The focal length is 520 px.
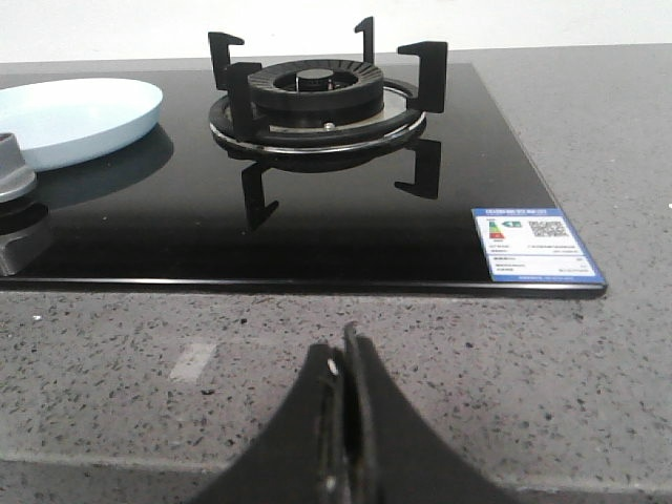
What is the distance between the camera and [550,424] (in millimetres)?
168

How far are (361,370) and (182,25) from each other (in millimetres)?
690

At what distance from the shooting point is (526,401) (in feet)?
0.580

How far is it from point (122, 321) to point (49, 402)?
45 mm

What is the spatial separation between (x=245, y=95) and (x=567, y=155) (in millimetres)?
223

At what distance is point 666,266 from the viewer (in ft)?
0.790

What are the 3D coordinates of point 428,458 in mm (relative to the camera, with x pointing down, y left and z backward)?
(28, -12, -67)

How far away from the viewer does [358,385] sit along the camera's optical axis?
3.50 inches

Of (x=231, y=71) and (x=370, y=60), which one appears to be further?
(x=370, y=60)

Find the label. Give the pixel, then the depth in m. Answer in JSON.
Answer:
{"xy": [537, 246], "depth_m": 0.245}

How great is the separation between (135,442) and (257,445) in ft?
0.369

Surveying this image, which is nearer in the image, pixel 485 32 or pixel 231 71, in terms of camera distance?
pixel 231 71

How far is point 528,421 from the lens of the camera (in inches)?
6.68

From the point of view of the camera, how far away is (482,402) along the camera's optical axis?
17.7cm

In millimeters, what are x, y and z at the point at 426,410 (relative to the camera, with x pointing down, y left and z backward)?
(57, -32, -175)

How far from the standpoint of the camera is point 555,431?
16.6cm

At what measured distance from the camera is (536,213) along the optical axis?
0.272m

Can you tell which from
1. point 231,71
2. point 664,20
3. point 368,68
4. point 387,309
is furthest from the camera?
point 664,20
